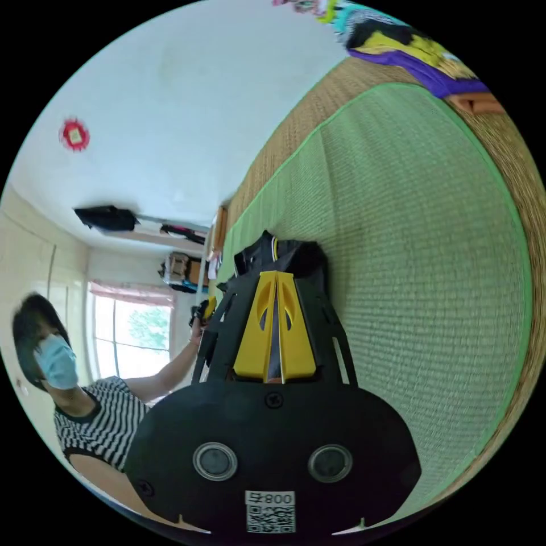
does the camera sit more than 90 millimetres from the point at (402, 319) yes
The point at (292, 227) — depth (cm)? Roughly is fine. about 37 centimetres
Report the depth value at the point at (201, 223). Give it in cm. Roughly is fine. about 161 centimetres
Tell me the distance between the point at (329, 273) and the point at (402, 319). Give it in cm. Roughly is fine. about 13 centimetres
